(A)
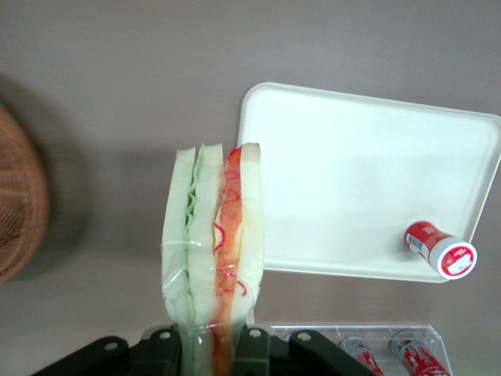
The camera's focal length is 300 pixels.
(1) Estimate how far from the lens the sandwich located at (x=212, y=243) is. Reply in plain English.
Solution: The estimated depth of the sandwich located at (x=212, y=243) from the camera is 12.9 cm.
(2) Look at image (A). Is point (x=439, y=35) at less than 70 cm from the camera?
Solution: Yep.
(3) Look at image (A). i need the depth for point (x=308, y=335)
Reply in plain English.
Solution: The distance from the camera to point (x=308, y=335) comes out to 10.9 cm.
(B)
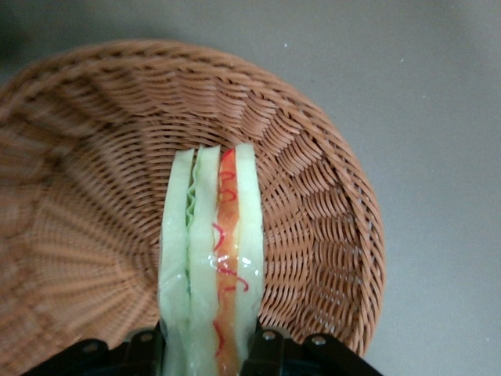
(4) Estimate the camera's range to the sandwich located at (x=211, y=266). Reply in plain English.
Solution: The sandwich located at (x=211, y=266) has a depth from the camera of 12.6 cm.
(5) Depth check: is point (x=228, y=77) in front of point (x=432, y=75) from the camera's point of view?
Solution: Yep.
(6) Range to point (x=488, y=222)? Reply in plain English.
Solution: The distance from the camera to point (x=488, y=222) comes out to 26.3 cm.
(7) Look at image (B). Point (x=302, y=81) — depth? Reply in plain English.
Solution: In camera coordinates, point (x=302, y=81) has a depth of 23.8 cm.
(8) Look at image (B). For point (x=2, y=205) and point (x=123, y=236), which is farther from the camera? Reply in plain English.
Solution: Comparing how far point (x=2, y=205) and point (x=123, y=236) are from the camera, the farther is point (x=123, y=236).
